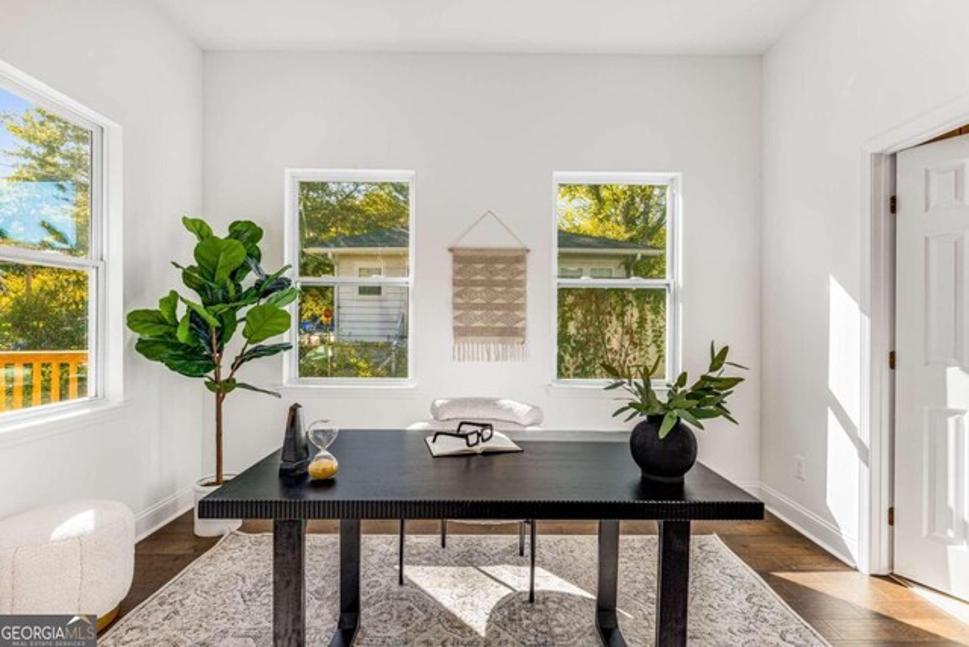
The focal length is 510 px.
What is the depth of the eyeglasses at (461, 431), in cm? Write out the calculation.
Opposite edges: (435, 431), (493, 436)
True size: about 22.1 cm
Size in pixels = sqrt((493 - 435)^2 + (436 - 431)^2) = 58 px
Distance from the camera = focal length * true size / size in pixels = 510 * 22.1 / 58 = 194.3 cm
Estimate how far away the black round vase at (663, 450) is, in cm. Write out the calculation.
Opposite edges: (629, 448), (698, 448)
True size: about 20.5 cm
Size in pixels = 698 - 629 = 69 px
Distance from the camera = focal length * true size / size in pixels = 510 * 20.5 / 69 = 151.5 cm
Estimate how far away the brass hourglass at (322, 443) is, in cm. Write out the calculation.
Opposite edges: (323, 420), (323, 481)
True size: about 18.6 cm
Size in pixels = 481 - 420 = 61 px
Distance from the camera = focal length * true size / size in pixels = 510 * 18.6 / 61 = 155.5 cm
